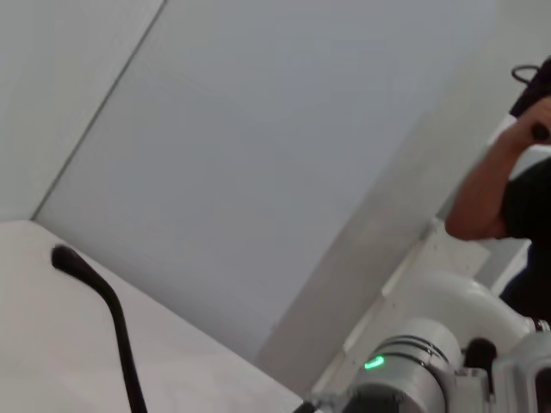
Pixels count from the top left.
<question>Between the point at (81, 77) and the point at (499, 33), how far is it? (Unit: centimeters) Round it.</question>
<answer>132</answer>
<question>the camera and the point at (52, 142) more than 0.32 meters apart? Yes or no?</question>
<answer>Yes.</answer>
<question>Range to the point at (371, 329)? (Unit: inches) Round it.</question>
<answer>66</answer>
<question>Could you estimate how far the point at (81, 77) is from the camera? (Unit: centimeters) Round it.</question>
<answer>65</answer>
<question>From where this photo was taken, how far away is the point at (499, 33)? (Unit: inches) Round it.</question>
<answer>61</answer>
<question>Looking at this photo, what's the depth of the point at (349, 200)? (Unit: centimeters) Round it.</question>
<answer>76</answer>
